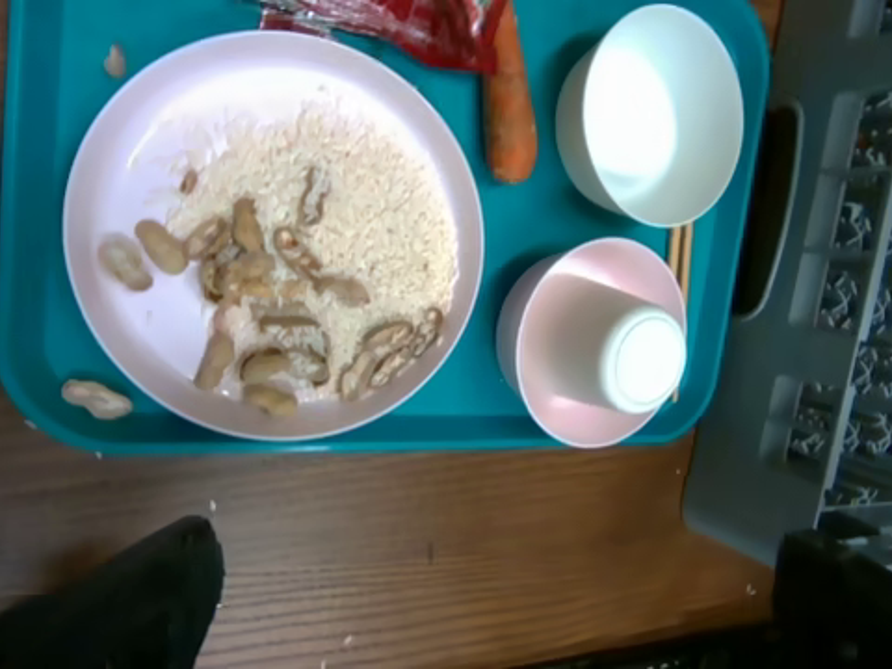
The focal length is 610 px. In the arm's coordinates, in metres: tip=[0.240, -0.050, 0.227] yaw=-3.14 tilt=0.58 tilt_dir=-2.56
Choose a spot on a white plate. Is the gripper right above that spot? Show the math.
White plate: at (244, 75)
Going straight down, the gripper lands at: (270, 341)
Offset right in the picture ≈ -0.007 m
Offset up in the picture ≈ 0.121 m
Picture right, in the arm's axes = (cos(yaw), sin(yaw)) = (cos(-3.14), sin(-3.14)) = (-1.000, -0.002)
Picture up, in the arm's axes = (-sin(yaw), cos(yaw)) = (0.002, -1.000)
Move = offset right × picture right + offset up × picture up = -0.007 × (-1.000, -0.002) + 0.121 × (0.002, -1.000) = (0.007, -0.121) m
Target = tip + move = (0.240, -0.050) + (0.007, -0.121) = (0.247, -0.171) m
Length of the move = √(0.007² + (-0.121)²) = 0.121 m
Lined up (within 0.02 m)? 0.121 ≥ 0.02, so no
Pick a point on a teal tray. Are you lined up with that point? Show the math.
Teal tray: at (463, 417)
Going straight down, the gripper lands at: (270, 341)
Offset right in the picture ≈ 0.108 m
Offset up in the picture ≈ -0.053 m
Picture right, in the arm's axes = (cos(yaw), sin(yaw)) = (cos(-3.14), sin(-3.14)) = (-1.000, -0.002)
Picture up, in the arm's axes = (-sin(yaw), cos(yaw)) = (0.002, -1.000)
Move = offset right × picture right + offset up × picture up = 0.108 × (-1.000, -0.002) + (-0.053) × (0.002, -1.000) = (-0.108, 0.053) m
Target = tip + move = (0.240, -0.050) + (-0.108, 0.053) = (0.132, 0.003) m
Length of the move = √((-0.108)² + 0.053²) = 0.120 m
Lined up (within 0.02 m)? 0.120 ≥ 0.02, so no
